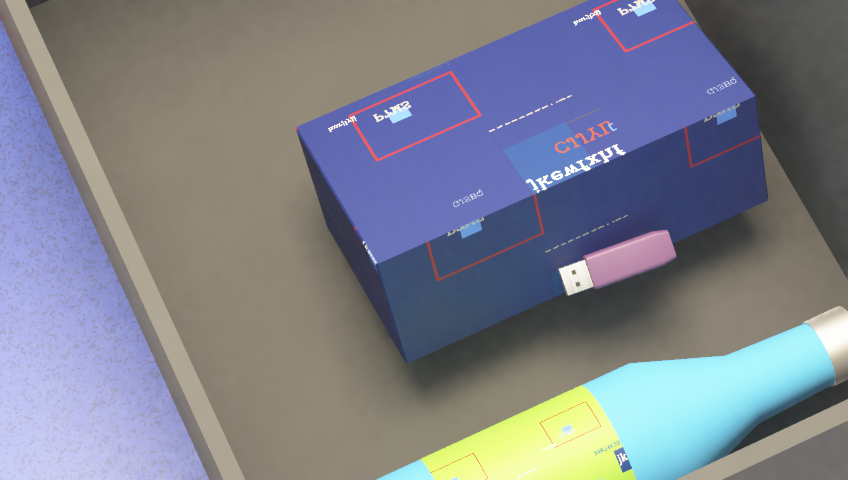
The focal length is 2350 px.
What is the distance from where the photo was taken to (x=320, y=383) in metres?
1.03

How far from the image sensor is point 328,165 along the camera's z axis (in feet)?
3.27

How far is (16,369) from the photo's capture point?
104.4 centimetres

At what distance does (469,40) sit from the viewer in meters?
1.10

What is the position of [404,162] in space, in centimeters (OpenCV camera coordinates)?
(-0.8, -3.3, 99.0)

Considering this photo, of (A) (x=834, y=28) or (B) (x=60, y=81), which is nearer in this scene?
(B) (x=60, y=81)

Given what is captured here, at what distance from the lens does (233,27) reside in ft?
3.62

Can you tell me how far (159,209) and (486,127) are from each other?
0.549 feet

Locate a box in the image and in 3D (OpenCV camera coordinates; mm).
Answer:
(532, 164), at (45, -31, 975)

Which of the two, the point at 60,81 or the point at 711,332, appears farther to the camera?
the point at 711,332

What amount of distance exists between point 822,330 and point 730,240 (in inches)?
3.17

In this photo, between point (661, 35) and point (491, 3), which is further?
point (491, 3)

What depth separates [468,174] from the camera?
38.51 inches

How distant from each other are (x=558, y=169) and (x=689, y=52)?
84mm

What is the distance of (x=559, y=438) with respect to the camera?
0.96 meters

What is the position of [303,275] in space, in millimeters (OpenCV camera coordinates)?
(-54, 16, 1054)

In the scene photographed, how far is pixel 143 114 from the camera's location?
1087 mm

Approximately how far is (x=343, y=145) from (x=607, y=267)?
0.12 metres
